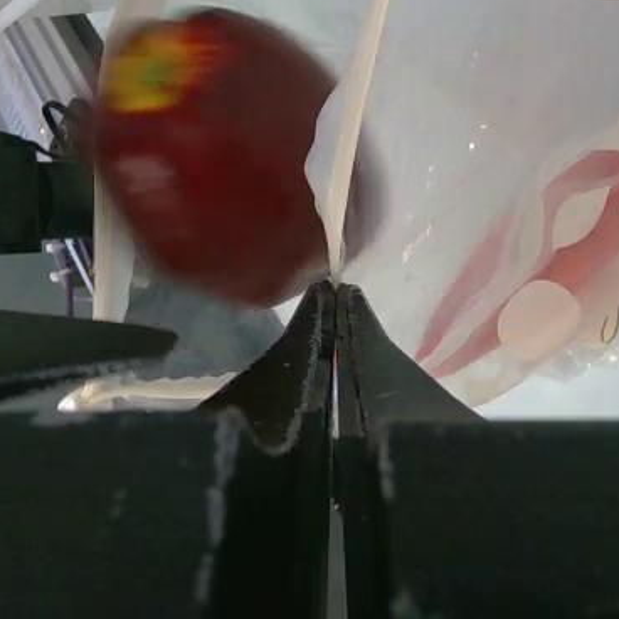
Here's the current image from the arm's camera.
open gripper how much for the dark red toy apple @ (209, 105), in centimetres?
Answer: Close to 5.2 cm.
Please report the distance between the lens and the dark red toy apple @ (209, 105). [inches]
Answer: Depth: 5.9 in.
